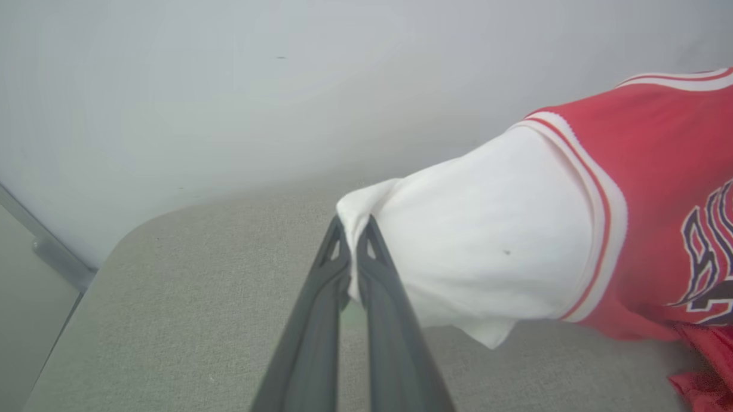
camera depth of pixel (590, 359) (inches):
9.7
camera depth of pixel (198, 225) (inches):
16.6
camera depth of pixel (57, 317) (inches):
24.3
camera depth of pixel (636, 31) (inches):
20.5
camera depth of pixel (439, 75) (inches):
20.6
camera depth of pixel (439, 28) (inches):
18.5
